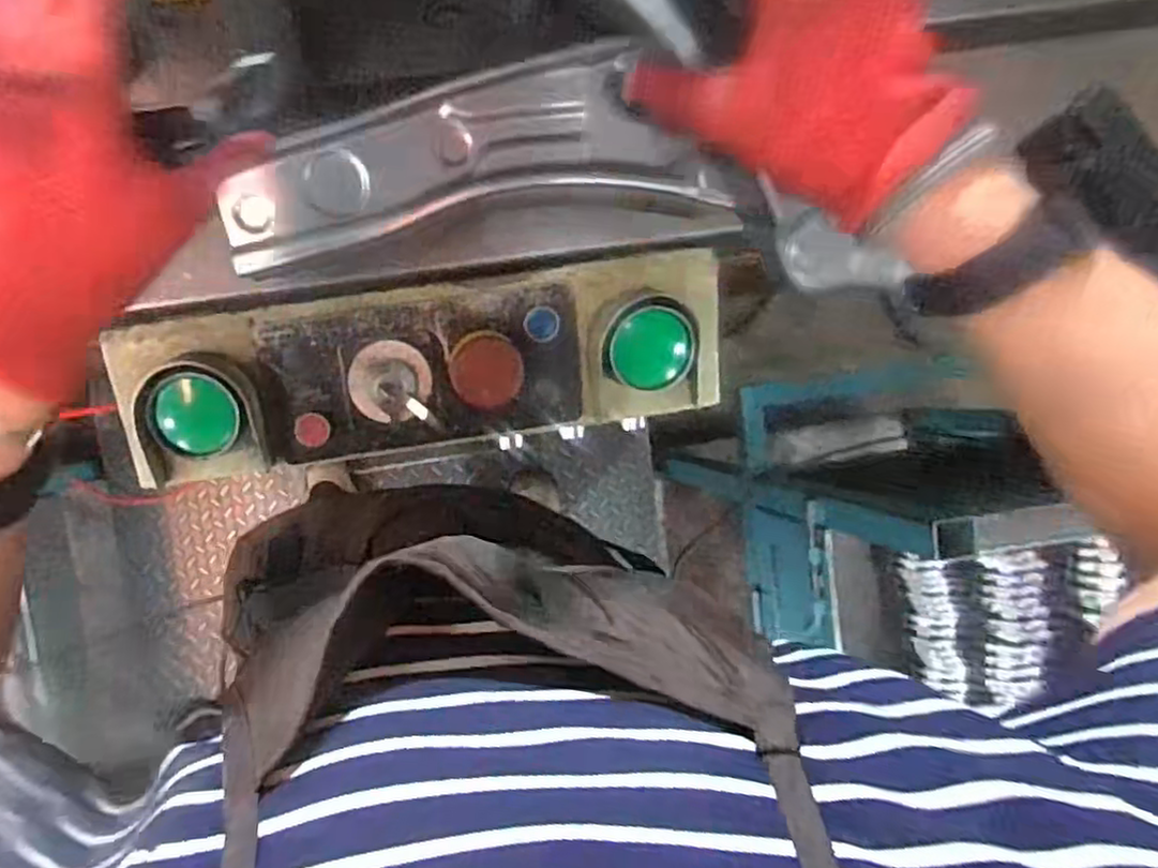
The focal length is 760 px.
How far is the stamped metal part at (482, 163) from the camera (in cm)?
50.1
